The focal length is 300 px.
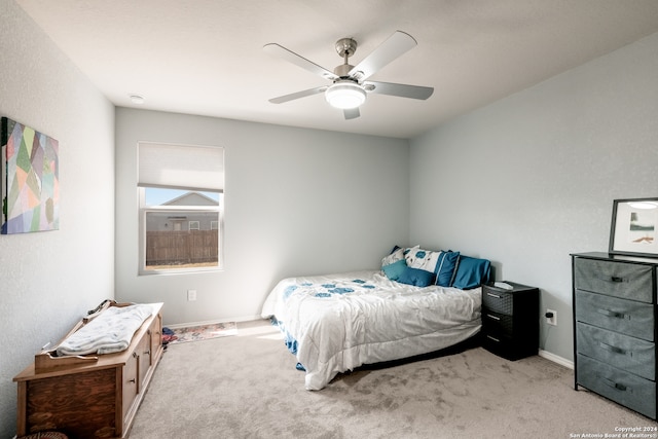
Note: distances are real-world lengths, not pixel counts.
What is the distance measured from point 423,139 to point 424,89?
8.44 feet

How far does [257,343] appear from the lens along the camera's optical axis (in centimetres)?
315

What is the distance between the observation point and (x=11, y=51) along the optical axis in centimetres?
166

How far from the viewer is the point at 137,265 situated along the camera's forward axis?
3.43 metres

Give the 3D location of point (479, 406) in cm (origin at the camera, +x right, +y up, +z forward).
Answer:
(105, -130, 208)

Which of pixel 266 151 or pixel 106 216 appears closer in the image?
pixel 106 216

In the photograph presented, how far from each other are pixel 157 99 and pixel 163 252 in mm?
1759

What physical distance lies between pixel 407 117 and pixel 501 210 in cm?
154

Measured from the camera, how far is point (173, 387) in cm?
234

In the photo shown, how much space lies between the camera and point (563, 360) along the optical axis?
8.61 feet

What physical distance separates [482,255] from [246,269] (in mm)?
2874

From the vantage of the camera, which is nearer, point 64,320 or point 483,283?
point 64,320

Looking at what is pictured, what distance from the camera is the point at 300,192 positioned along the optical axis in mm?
4117

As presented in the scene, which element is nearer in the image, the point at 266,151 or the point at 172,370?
the point at 172,370

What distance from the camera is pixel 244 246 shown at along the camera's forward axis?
3814 mm

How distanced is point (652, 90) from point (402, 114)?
2074 millimetres

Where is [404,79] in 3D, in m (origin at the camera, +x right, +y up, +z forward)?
(0.67, 1.24, 2.65)

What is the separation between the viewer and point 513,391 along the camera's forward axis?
2.25 m

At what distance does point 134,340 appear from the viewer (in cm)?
204

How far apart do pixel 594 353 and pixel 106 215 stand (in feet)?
14.5

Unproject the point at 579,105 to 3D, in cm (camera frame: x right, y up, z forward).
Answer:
(211, 96, 251)

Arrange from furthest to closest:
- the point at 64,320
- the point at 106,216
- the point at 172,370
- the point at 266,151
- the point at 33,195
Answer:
1. the point at 266,151
2. the point at 106,216
3. the point at 172,370
4. the point at 64,320
5. the point at 33,195

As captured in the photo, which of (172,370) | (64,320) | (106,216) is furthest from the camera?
(106,216)
